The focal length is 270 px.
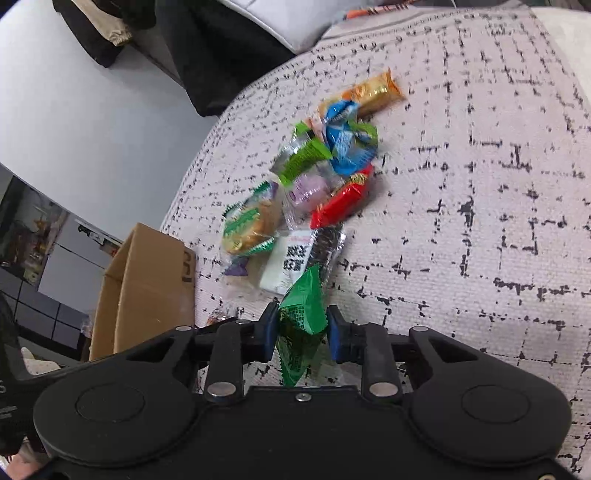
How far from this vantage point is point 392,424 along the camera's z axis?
46 millimetres

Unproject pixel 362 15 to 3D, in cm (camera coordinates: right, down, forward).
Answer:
(9.5, -37.2, 32.5)

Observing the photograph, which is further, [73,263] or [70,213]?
[73,263]

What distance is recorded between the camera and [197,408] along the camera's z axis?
0.049 metres

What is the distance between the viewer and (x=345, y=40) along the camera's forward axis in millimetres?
350

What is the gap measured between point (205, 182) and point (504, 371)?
477 mm

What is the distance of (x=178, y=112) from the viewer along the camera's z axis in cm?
130.8

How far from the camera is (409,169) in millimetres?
194

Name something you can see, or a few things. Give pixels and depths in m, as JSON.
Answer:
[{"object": "green packet", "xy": [301, 325], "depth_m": 0.125}]

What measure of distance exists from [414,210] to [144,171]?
4.685 feet

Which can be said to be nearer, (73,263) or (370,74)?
(370,74)

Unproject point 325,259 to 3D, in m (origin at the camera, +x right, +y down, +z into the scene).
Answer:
(0.015, 0.010, 0.190)

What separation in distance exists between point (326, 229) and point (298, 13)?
459mm

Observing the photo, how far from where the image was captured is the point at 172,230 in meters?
0.447

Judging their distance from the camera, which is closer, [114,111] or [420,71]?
[420,71]

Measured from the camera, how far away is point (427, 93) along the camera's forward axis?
212mm

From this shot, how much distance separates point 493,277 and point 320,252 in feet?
0.372

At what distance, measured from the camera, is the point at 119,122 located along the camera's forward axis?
107.1cm
